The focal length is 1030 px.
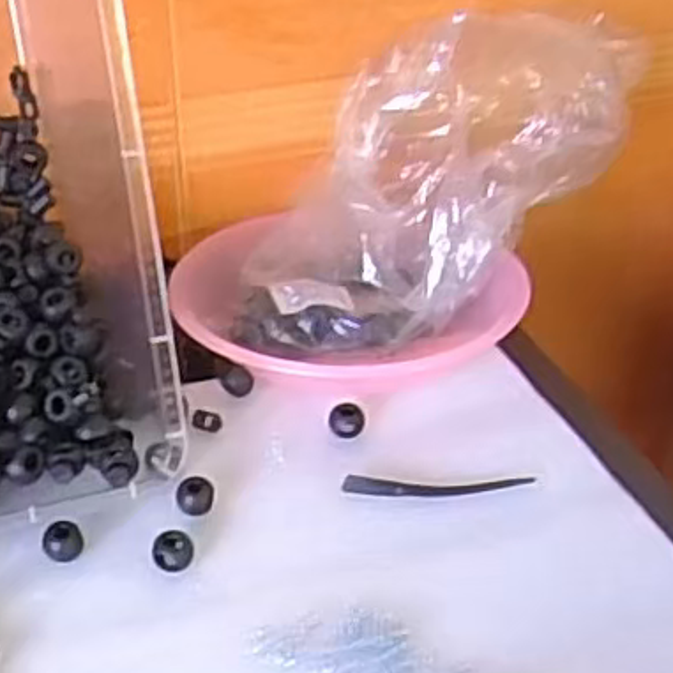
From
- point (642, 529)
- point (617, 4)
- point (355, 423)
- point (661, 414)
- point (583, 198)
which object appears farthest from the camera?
point (661, 414)

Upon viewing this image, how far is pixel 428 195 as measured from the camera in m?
0.60

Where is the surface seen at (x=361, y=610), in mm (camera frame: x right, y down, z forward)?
(10, 112, 419)

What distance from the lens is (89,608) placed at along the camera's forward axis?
418 mm

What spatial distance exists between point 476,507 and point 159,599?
0.15 meters

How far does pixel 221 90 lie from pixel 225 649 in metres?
0.34

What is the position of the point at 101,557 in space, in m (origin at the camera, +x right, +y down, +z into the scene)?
(-0.102, 0.095, 0.439)

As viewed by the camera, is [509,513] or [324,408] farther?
[324,408]

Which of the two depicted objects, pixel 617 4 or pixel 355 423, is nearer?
pixel 355 423

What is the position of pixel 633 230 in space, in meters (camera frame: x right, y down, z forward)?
(0.229, -0.081, 0.818)

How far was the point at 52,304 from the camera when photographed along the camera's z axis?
1.597 feet

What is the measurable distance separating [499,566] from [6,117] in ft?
1.07

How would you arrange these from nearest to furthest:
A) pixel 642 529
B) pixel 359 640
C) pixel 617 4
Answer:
pixel 359 640 → pixel 642 529 → pixel 617 4

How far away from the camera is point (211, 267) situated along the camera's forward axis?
583mm

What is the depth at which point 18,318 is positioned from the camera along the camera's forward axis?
0.48 metres

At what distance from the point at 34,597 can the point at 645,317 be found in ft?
1.98

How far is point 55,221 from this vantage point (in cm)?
53.8

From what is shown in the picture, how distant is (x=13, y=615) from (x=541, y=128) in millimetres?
356

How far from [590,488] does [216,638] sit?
0.19 meters

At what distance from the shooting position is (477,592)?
0.43 meters

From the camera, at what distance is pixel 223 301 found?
582 millimetres

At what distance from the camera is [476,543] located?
0.45m
